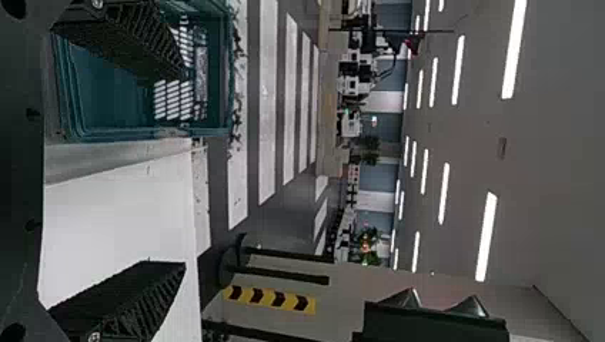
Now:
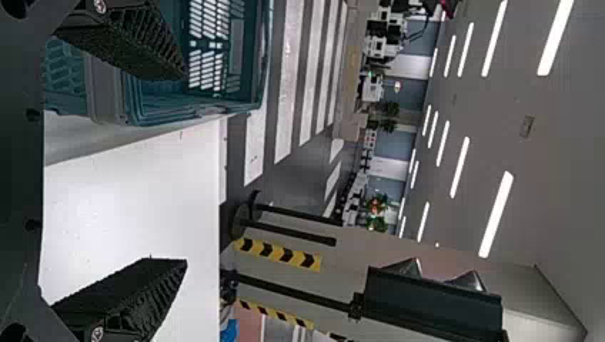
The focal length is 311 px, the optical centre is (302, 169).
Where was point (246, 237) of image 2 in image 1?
[234, 284]
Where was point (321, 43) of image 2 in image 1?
[297, 84]
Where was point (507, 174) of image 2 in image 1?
[490, 195]
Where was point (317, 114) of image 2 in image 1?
[299, 153]
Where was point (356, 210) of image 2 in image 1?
[347, 246]
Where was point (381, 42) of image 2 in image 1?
[354, 80]
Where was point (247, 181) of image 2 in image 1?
[232, 225]
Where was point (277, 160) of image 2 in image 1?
[261, 201]
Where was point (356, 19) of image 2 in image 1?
[327, 61]
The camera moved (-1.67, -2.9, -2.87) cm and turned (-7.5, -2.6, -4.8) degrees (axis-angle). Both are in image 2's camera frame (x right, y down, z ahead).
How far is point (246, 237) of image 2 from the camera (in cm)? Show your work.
Same point in image 1: (234, 284)
Lens distortion: small
With the camera's turn undone = (234, 284) rotated by (7.5, 2.6, 4.8) degrees = (244, 234)
Parallax in y = 234 - 237 = -3 px, too small to triangulate
Depth: about 283.0 cm
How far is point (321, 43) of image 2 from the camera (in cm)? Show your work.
Same point in image 1: (297, 84)
Lens distortion: small
With the camera's turn undone = (297, 84) rotated by (7.5, 2.6, 4.8) degrees = (320, 39)
Parallax in y = 39 - 43 = -4 px, too small to triangulate
Depth: about 443.5 cm
